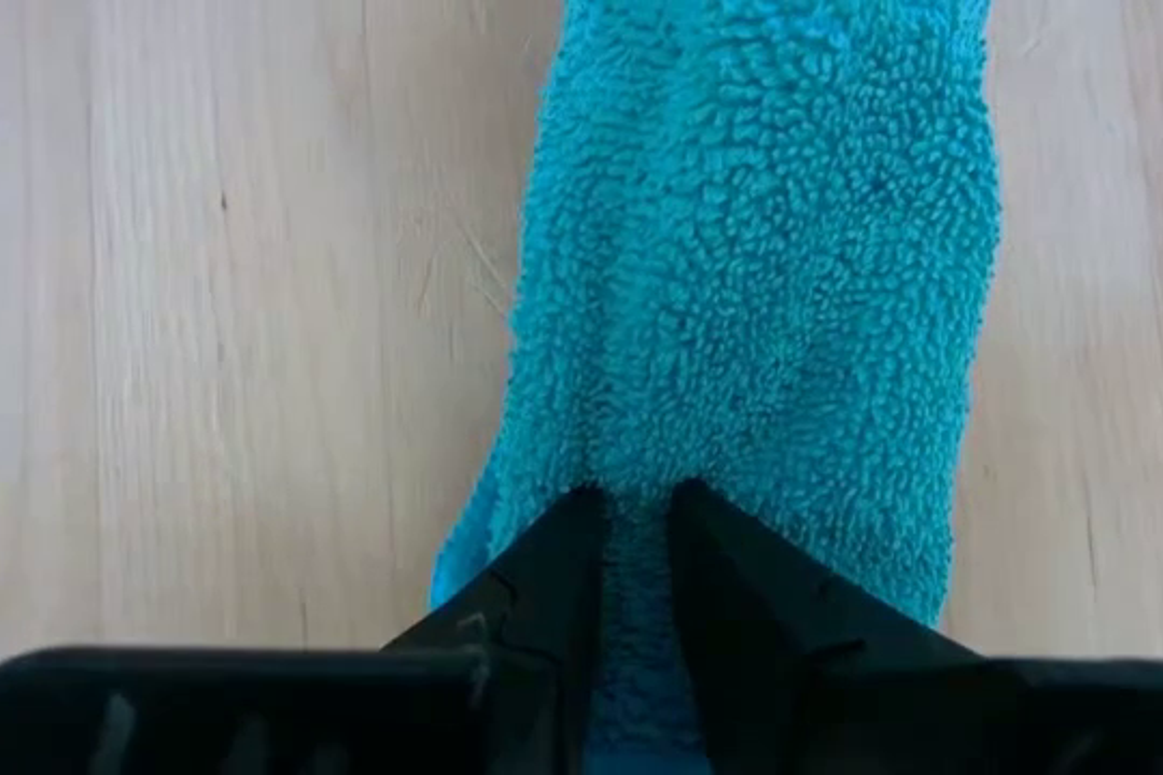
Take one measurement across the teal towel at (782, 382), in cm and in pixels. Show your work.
Physical size ≈ 6.9 cm
Edge pixels: (516, 344), (966, 409)
Size in pixels = √((966 - 516)² + (409 - 344)²) = 455 px
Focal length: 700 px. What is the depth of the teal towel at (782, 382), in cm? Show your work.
Depth = focal length × physical size / size in pixels = 700 × 6.9 / 455 = 10.6 cm
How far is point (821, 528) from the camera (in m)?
0.103
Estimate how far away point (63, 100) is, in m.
0.120
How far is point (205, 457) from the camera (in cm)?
11.5
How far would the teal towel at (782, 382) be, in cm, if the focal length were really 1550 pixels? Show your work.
Depth = focal length × physical size / size in pixels = 1550 × 6.9 / 455 = 23.5 cm
